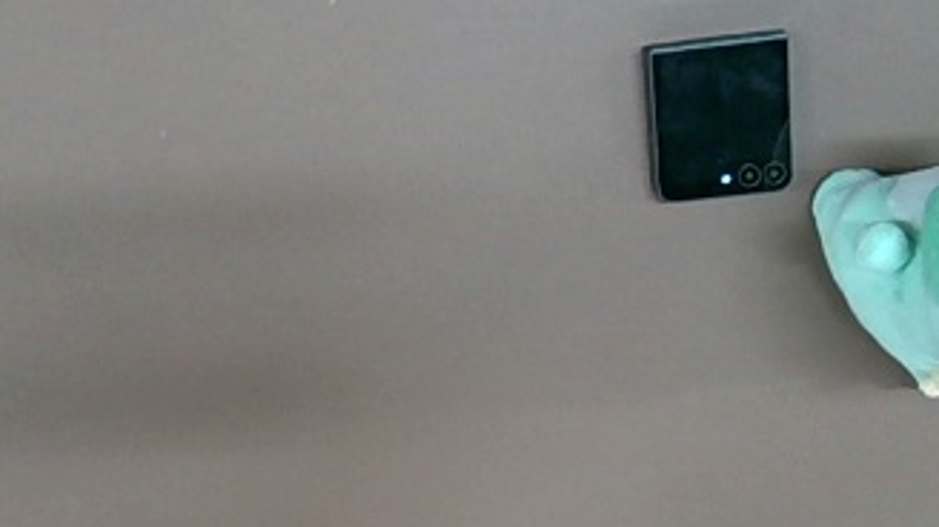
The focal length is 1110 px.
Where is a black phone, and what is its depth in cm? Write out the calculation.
Location: (714, 87)
Opposite edges: (714, 38), (725, 195)
Span in pixels = sqrt((725 - 714)^2 + (195 - 38)^2) = 157 px
Actual span: about 8.1 cm
Depth = focal length * actual span / span in pixels = 1110 * 8.1 / 157 = 57.3 cm
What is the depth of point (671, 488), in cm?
63.8
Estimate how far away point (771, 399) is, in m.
0.622
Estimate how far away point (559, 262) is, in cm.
60.8
